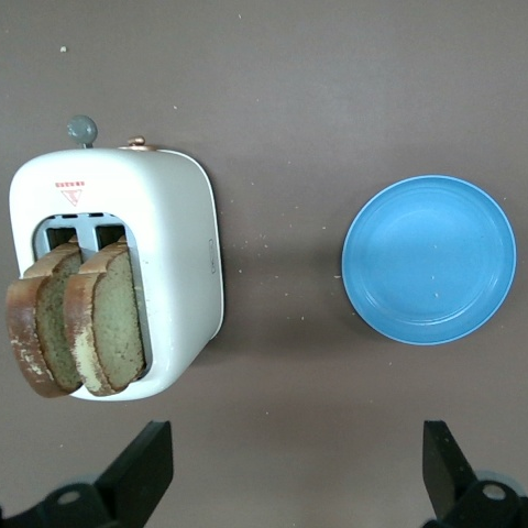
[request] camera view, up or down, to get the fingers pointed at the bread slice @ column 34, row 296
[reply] up
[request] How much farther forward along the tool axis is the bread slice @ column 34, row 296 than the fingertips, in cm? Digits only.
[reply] 13.1
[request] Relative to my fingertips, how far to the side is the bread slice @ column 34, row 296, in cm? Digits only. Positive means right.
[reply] -19.1
